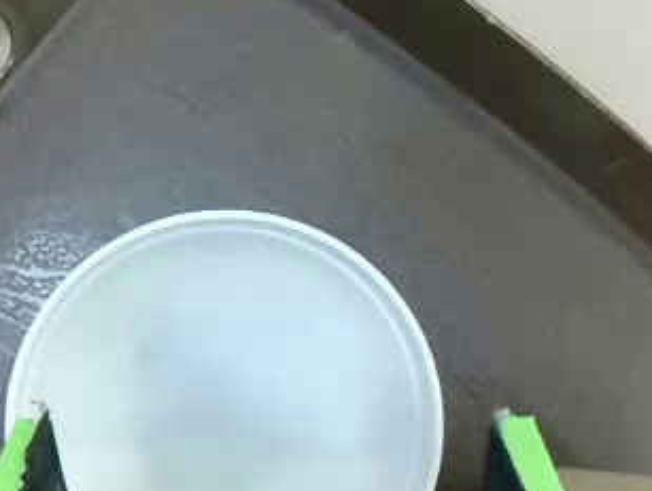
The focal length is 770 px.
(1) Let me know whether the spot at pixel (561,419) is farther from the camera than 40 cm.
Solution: no
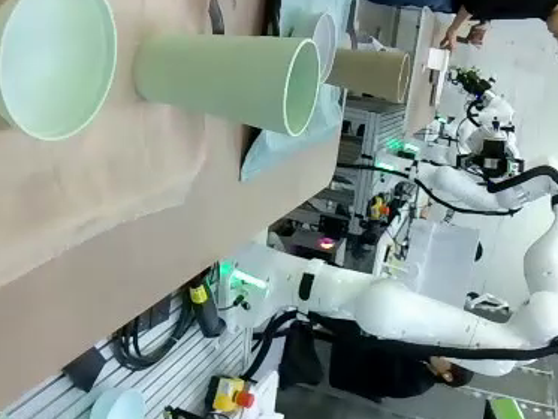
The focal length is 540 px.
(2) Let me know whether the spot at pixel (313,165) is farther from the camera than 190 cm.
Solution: no
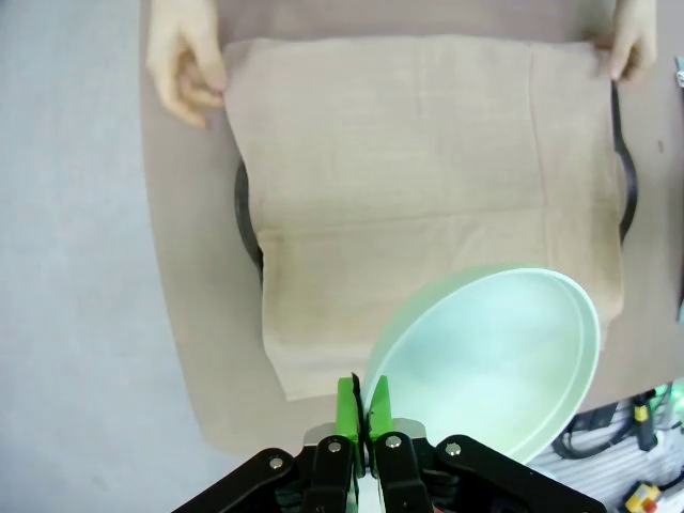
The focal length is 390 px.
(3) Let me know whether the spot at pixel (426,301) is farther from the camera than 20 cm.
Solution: no
